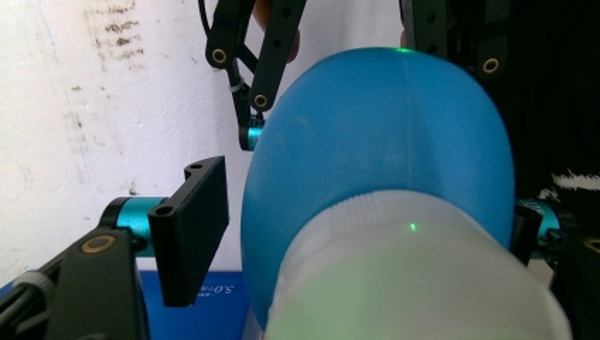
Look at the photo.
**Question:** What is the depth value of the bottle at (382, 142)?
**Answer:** It's roughly 0.068 m from the lens.

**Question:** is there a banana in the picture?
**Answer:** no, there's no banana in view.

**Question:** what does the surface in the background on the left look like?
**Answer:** it's a whitish surface with some dark smudges on it.

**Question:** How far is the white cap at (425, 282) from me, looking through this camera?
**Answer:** Looks like 0.046 m.

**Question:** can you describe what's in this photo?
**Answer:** a rounded blue bottle with a big whitish cap is seen close up between black gripper parts with teal joints, with a bit of something blue with white print behind it.

